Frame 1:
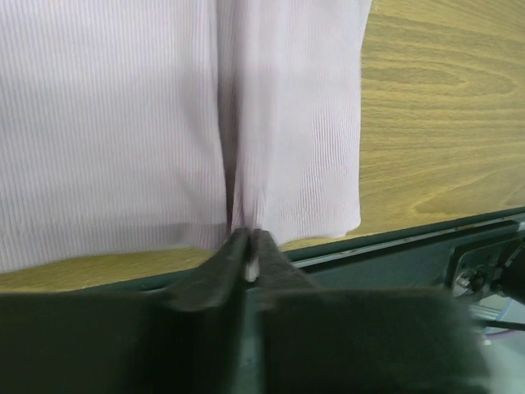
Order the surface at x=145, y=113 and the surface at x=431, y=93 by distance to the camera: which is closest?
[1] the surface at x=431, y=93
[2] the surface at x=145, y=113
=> 2
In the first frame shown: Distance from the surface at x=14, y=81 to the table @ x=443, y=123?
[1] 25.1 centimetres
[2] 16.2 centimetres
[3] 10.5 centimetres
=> 1
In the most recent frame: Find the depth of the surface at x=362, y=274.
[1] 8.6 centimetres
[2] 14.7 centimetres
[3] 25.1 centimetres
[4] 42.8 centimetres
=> 3
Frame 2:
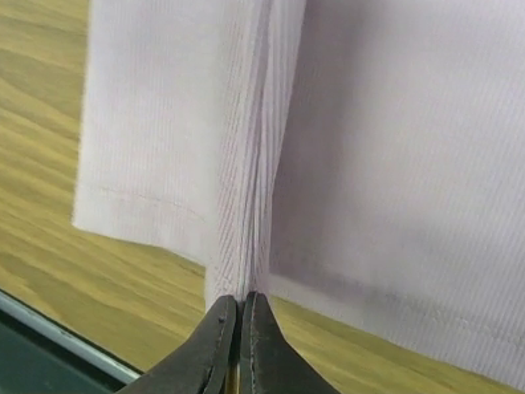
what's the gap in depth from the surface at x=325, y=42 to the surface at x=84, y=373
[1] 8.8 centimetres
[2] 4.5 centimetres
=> 1
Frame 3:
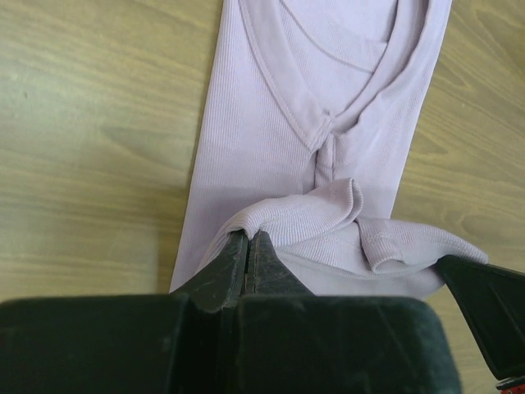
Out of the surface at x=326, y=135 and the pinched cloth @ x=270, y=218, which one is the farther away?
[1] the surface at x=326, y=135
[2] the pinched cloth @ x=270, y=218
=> 1
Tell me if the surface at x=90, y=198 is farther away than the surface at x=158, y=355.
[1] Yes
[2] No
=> 1
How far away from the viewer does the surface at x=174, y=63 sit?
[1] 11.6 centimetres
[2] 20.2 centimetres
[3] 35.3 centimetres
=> 2
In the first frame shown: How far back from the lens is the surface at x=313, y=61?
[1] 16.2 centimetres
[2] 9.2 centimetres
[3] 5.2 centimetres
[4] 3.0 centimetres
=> 1
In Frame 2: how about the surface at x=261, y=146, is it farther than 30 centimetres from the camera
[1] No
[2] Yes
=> 1
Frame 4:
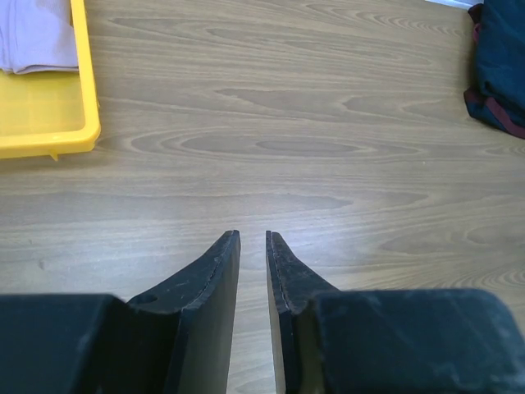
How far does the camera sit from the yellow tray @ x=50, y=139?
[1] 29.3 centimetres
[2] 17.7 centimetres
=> 1
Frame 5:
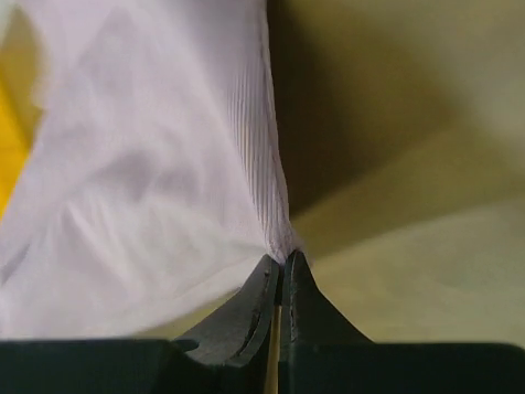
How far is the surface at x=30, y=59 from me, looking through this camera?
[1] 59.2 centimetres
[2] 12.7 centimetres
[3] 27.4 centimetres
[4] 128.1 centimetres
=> 1
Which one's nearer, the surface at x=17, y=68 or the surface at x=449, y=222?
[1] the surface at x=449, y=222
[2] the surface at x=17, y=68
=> 1
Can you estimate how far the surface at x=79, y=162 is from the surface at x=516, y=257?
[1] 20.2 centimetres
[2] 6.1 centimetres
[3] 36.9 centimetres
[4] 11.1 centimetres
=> 3
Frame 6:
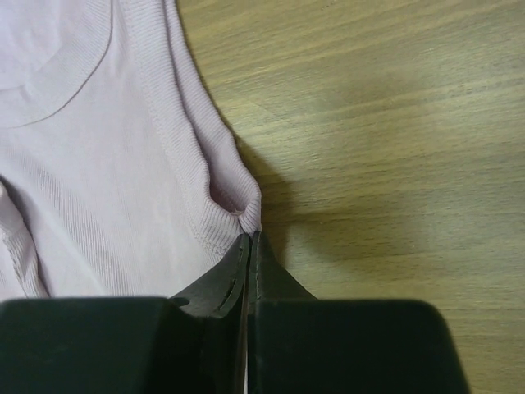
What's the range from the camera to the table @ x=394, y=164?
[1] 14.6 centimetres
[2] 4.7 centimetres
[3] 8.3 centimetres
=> 1
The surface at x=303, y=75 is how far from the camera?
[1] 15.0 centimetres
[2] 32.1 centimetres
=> 1
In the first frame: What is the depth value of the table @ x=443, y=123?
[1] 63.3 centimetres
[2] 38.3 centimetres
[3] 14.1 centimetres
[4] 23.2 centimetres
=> 4
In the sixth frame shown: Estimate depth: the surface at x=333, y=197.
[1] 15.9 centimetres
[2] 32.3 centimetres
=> 1
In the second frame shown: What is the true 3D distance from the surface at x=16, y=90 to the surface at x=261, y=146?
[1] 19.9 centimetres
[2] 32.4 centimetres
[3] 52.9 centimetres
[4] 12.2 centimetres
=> 4
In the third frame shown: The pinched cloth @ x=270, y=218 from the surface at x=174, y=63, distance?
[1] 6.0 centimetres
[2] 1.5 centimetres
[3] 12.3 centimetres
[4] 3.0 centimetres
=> 3
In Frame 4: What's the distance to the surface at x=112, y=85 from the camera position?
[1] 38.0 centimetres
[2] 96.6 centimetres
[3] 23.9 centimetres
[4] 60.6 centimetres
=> 1
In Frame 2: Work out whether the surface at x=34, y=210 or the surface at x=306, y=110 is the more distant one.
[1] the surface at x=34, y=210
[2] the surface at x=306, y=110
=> 1
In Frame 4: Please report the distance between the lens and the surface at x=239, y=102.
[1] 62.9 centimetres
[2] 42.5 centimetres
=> 2
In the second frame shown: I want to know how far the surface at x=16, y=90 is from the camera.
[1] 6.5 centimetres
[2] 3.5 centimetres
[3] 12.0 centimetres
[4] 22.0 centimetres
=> 4
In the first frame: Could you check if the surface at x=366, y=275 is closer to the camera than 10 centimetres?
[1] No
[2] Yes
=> 1
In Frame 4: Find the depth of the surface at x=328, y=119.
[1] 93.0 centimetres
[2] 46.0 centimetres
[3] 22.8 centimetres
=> 2
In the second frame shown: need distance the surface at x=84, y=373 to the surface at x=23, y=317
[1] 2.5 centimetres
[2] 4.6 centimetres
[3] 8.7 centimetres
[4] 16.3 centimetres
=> 2
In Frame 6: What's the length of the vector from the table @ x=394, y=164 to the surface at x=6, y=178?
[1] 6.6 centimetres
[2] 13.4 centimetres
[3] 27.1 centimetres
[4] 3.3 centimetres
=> 3
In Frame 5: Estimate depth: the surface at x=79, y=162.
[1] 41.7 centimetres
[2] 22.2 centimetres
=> 1
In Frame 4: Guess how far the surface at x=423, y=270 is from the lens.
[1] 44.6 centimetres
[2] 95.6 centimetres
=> 1
